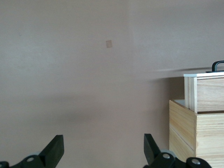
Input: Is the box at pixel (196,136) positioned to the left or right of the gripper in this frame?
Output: right
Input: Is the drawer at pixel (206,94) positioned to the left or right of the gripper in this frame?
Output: right
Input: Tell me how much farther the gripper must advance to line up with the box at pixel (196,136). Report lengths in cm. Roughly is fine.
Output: 22
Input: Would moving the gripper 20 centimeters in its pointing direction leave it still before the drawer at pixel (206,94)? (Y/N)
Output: Y
